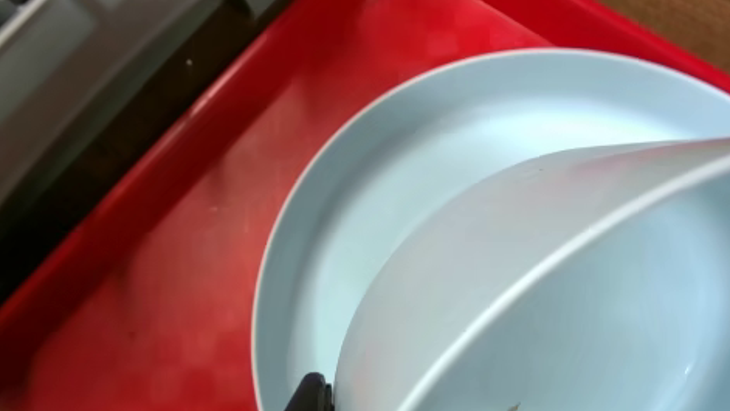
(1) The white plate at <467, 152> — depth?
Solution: 7.2 inches
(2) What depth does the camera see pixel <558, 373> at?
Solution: 6.0 inches
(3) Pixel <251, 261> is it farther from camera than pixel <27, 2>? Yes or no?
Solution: yes
